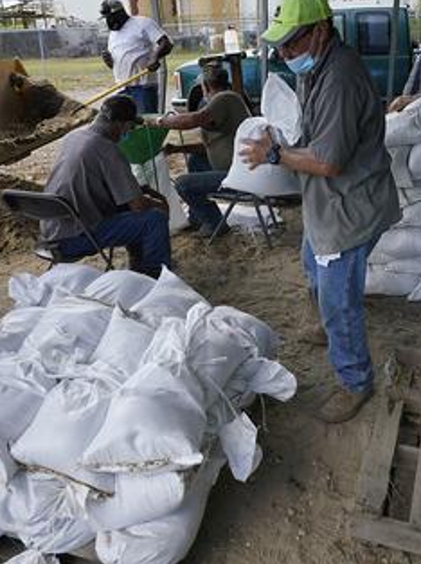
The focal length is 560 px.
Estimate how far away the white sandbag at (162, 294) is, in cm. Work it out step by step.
Edge pixels: (185, 281), (147, 324)
Physical size ≈ 27.2 cm
Apparent size = √((185 − 147)² + (324 − 281)²) = 57 px
Depth = focal length × physical size ÷ apparent size = 560 × 27.2 ÷ 57 = 267.2 cm
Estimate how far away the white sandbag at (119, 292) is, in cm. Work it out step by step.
Edge pixels: (82, 296), (156, 281)
Physical size ≈ 38.1 cm
Apparent size = √((156 − 82)² + (296 − 281)²) = 76 px
Depth = focal length × physical size ÷ apparent size = 560 × 38.1 ÷ 76 = 280.7 cm
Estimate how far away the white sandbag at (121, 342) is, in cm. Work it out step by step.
Edge pixels: (135, 315), (104, 382)
Physical size ≈ 29.8 cm
Apparent size = √((135 − 104)² + (382 − 315)²) = 74 px
Depth = focal length × physical size ÷ apparent size = 560 × 29.8 ÷ 74 = 225.5 cm
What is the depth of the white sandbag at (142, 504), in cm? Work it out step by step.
Edge pixels: (87, 508), (186, 485)
Physical size ≈ 32.6 cm
Apparent size = √((186 − 87)² + (508 − 485)²) = 102 px
Depth = focal length × physical size ÷ apparent size = 560 × 32.6 ÷ 102 = 179.0 cm
